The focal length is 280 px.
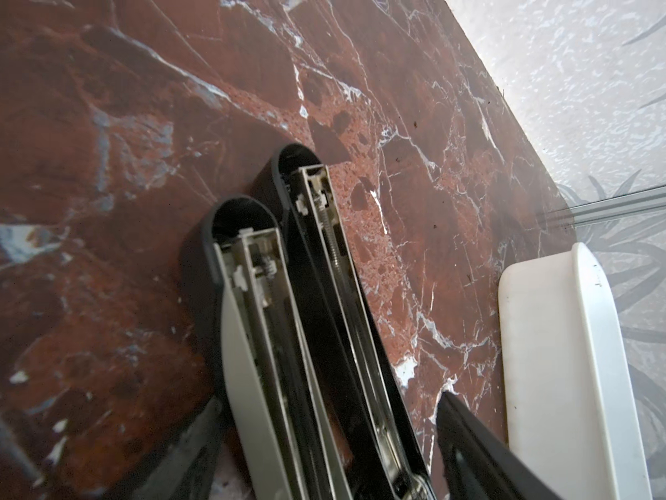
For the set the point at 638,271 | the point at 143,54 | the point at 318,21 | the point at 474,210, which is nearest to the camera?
the point at 143,54

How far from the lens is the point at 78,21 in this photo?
89mm

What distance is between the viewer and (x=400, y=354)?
0.551ft

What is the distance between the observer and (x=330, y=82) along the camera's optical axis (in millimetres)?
166

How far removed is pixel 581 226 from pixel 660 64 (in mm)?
358

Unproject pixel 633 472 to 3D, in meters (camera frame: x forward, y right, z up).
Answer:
(0.273, 0.286, -0.198)

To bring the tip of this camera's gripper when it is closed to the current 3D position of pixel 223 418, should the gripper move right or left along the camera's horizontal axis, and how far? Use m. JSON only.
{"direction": "left", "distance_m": 0.035}

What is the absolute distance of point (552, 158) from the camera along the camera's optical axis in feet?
1.797

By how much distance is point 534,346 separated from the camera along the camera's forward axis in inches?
9.15

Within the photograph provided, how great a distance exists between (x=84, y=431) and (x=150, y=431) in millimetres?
16

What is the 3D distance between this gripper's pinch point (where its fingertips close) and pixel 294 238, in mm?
57

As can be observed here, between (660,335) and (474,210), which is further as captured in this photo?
(660,335)

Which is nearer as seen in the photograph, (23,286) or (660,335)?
(23,286)

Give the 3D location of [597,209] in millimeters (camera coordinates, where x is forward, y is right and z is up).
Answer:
(625, 578, 83)

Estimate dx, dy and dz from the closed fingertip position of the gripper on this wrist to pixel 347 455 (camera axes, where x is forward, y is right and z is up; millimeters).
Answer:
(33, 9, -36)

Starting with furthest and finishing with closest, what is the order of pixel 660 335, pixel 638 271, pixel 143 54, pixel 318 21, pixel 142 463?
pixel 638 271 > pixel 660 335 > pixel 318 21 > pixel 143 54 > pixel 142 463

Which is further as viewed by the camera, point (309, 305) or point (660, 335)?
point (660, 335)

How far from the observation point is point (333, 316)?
0.109 meters

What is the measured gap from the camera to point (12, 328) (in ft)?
0.227

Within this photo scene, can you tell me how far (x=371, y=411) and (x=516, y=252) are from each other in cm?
30.3

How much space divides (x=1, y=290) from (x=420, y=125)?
24.8cm

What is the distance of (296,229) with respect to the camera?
10.3 centimetres

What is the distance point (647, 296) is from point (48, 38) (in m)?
0.848

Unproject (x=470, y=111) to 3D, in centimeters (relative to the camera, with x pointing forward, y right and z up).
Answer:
(31.3, 15.2, 14.3)

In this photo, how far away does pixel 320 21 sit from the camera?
0.170 m

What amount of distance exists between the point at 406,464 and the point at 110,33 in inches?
7.48

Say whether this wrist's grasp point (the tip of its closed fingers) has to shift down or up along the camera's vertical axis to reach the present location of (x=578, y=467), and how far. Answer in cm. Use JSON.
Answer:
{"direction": "down", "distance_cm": 8.7}
